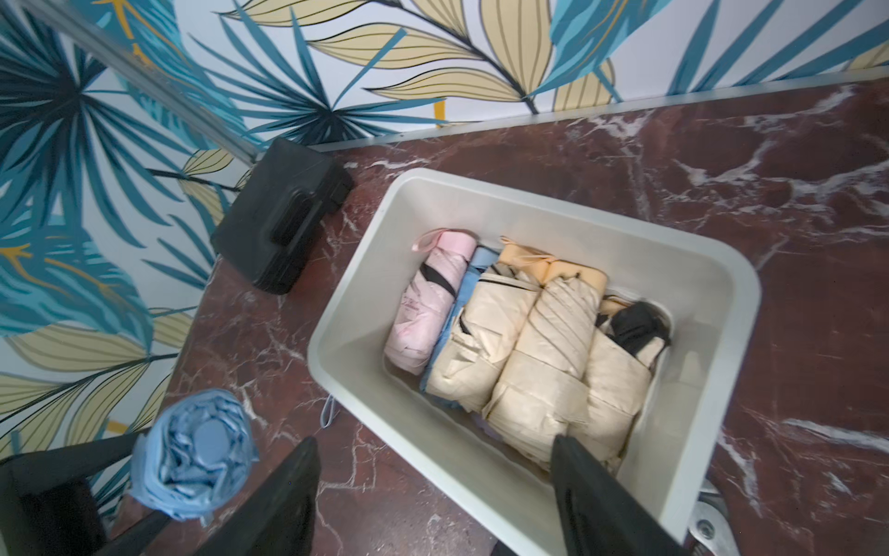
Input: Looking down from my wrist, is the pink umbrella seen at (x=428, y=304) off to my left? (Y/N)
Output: Y
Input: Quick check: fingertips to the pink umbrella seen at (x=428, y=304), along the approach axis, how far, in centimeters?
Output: 22.8 cm
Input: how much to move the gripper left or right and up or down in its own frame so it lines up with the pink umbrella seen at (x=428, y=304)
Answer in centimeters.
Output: left: 1.1 cm, then down: 9.1 cm
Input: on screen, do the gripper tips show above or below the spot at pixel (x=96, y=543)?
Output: above
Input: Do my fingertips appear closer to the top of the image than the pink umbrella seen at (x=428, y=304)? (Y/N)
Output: N
